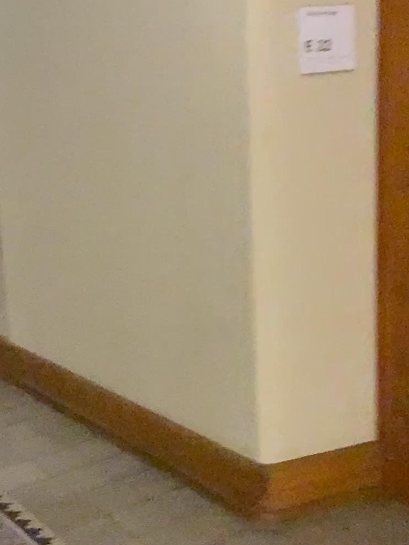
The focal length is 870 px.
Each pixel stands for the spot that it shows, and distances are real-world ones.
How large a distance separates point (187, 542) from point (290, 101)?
58.7 inches

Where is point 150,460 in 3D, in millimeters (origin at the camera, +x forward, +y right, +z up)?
(3570, -221, -763)

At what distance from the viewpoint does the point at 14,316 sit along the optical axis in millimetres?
4543

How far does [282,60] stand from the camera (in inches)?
109

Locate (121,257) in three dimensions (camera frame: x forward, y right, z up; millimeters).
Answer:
(3602, -343, 59)

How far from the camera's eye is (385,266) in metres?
3.05

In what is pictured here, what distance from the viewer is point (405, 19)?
2.83 metres

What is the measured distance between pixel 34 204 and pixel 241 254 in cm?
154

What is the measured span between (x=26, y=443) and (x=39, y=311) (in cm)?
78

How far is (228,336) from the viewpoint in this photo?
10.2 ft

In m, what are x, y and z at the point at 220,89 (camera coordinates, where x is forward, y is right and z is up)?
(2.91, 0.05, 0.61)

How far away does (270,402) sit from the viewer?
2.97 metres

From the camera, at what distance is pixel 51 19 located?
3722 mm

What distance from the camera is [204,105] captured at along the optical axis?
300cm

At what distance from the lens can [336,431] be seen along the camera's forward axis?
311cm
